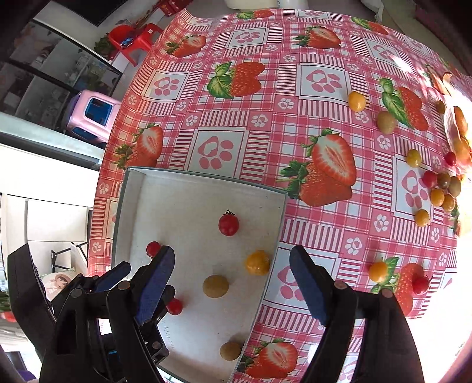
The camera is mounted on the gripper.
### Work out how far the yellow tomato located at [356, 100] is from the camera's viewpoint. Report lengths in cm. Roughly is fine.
about 14 cm

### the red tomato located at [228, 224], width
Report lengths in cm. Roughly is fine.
about 2 cm

